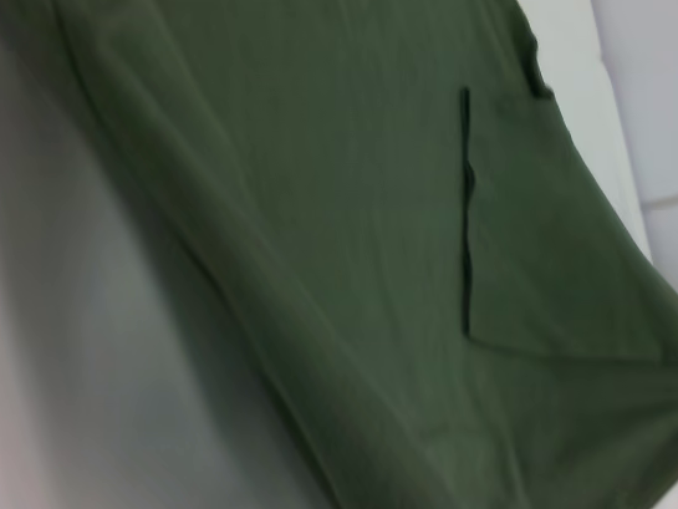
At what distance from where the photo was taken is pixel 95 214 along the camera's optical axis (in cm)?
23.7

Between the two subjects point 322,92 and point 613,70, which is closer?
point 322,92

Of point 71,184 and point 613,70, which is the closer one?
point 71,184

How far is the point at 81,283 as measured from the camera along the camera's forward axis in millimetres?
228

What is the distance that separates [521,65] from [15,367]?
0.470 m

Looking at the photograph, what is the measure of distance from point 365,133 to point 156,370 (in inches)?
7.50

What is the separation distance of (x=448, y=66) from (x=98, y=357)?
0.328 metres

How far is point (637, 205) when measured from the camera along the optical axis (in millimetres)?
834

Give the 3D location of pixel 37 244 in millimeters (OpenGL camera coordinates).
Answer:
(-87, 3, -219)

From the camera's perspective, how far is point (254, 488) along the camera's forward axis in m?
0.267

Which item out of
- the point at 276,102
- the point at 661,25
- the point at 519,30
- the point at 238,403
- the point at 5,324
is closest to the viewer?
the point at 5,324

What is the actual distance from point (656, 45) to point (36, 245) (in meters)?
0.775

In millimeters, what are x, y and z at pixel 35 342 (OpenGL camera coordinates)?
(-84, -25, -210)

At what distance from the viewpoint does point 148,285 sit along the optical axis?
0.814ft

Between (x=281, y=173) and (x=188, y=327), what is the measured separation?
97 millimetres

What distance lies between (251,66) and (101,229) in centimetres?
12.1

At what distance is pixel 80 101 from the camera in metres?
0.241

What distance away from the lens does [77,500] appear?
0.209m

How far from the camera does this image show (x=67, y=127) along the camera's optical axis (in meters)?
0.236

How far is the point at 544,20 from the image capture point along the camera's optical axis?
69.6 cm

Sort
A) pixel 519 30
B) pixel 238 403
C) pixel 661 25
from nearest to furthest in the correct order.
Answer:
pixel 238 403
pixel 519 30
pixel 661 25

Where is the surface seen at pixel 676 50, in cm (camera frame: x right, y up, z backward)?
(35.4, 21.4, -81.7)
